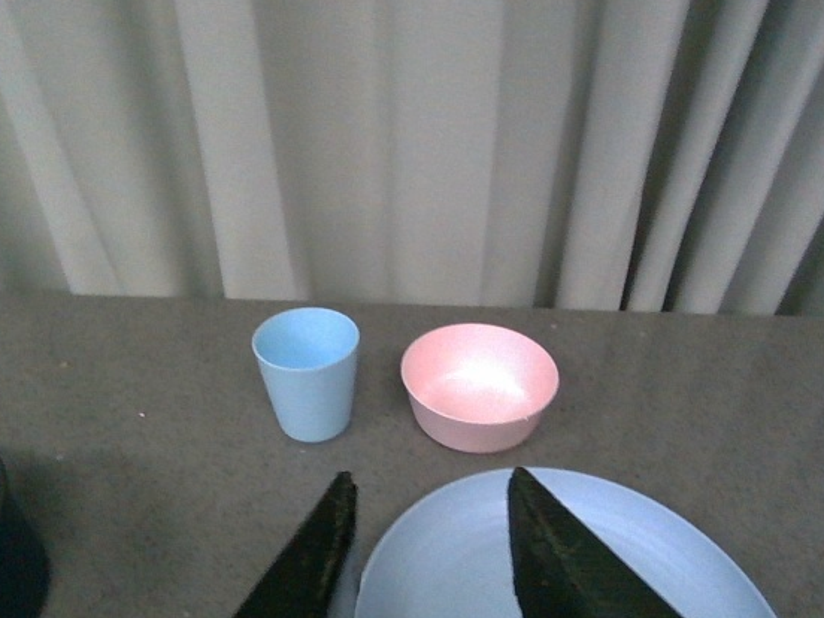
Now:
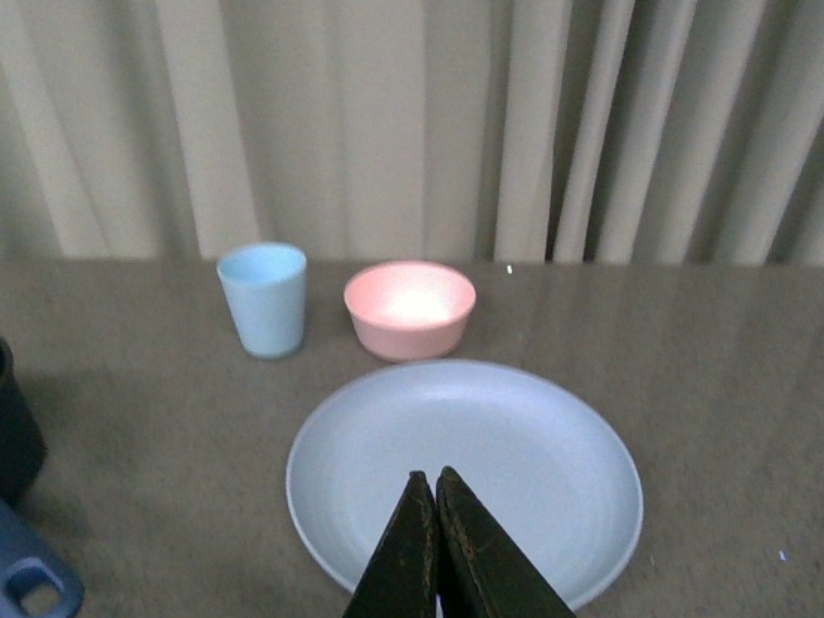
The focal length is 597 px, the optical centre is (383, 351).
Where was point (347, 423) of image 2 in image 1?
[415, 553]
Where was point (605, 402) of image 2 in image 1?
[719, 516]
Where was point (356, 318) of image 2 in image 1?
[415, 400]
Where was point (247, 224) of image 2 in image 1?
[278, 262]
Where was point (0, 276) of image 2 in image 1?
[0, 319]
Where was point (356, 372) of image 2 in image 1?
[416, 467]
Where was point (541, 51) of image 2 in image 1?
[640, 75]
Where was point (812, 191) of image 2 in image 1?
out of view
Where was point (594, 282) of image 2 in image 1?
[686, 342]
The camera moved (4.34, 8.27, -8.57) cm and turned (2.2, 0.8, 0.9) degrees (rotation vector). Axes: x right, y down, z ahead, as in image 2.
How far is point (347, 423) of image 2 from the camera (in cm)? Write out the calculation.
In image 1: (415, 553)
Lens distortion: small
Corrected for the turn = (415, 553) rotated by (-2.2, -0.8, -0.9) degrees = (410, 578)
Disparity in y = 578 - 423 = 155 px
Pixels from centre = 578 - 351 = 227 px
Depth = (focal length * move down - pixels from centre * move ahead) / disparity = (597 * 8.27 - 227 * (-8.57)) / 155 = (4937.19 - (-1945.39)) / 155 = 6882.58 / 155 = 44.4 cm
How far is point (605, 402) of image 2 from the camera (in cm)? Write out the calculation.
In image 1: (719, 516)
Lens distortion: small
Corrected for the turn = (719, 516) rotated by (-2.2, -0.8, -0.9) degrees = (715, 534)
Disparity in y = 534 - 402 = 132 px
Pixels from centre = 534 - 351 = 183 px
Depth = (focal length * move down - pixels from centre * move ahead) / disparity = (597 * 8.27 - 183 * (-8.57)) / 132 = (4937.19 - (-1568.31)) / 132 = 6505.5 / 132 = 49.3 cm
